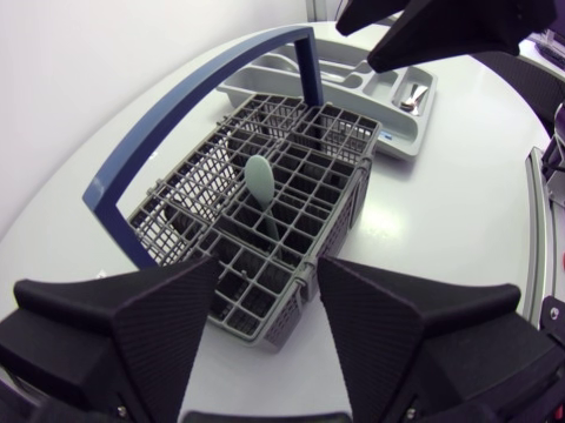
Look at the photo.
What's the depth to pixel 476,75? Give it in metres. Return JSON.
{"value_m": 0.491}
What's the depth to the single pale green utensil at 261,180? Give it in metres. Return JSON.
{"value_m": 0.177}
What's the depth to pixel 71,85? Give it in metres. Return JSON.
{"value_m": 0.419}
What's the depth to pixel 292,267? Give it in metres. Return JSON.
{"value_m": 0.164}
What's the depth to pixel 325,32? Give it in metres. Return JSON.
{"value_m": 0.687}
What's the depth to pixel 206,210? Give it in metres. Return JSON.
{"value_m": 0.196}
